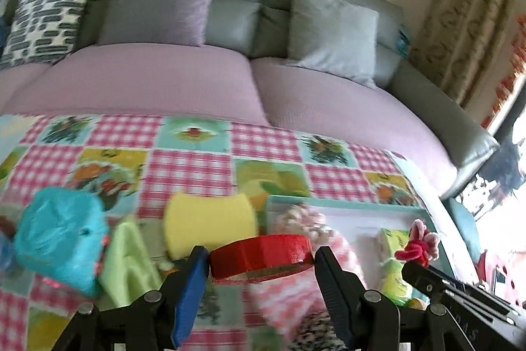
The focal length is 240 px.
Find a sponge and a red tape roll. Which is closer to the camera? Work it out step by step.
Sponge: at (193, 221), depth ≈ 23.7 cm
Red tape roll: at (259, 259), depth ≈ 10.0 cm
Comparison: 10.0 < 23.7
Answer: red tape roll
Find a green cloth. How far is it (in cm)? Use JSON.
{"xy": [129, 274], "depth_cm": 18.6}
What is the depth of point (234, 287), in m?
0.231
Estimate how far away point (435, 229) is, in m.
0.318
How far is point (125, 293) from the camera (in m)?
0.162
